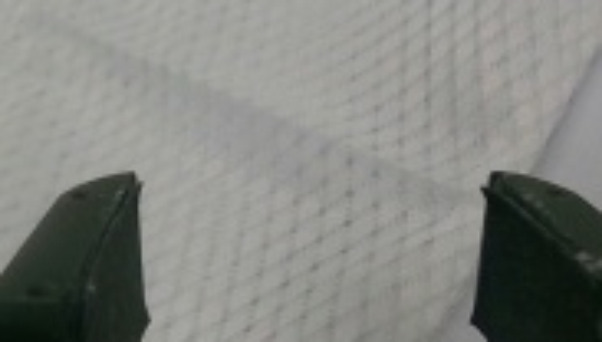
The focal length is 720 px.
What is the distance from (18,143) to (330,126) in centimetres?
8.2

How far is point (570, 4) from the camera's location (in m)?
0.184

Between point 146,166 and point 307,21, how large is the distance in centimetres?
5.8

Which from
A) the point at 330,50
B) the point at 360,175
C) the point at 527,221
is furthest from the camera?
the point at 330,50

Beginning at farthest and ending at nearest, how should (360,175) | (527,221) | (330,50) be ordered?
(330,50) → (360,175) → (527,221)

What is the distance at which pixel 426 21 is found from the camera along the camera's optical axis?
0.188 metres

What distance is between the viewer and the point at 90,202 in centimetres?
9.5

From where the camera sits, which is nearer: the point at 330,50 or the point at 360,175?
the point at 360,175

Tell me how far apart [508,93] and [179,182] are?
0.081m

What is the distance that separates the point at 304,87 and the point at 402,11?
0.034 metres

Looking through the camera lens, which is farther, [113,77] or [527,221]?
[113,77]

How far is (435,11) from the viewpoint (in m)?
0.189

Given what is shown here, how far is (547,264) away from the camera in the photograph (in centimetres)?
8.7

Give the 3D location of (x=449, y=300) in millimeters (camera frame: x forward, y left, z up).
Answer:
(149, -31, -27)

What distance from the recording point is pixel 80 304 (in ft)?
0.235

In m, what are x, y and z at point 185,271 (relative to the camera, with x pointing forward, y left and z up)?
(0.160, 0.026, -0.023)

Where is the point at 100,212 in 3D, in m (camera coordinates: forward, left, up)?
(0.091, 0.026, -0.005)

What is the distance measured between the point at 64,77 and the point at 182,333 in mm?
84

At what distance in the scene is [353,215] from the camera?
16.2 centimetres

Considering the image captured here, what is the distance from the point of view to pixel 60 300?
7.0 centimetres

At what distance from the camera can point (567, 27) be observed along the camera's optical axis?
0.594 feet

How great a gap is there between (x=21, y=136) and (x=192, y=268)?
0.209ft
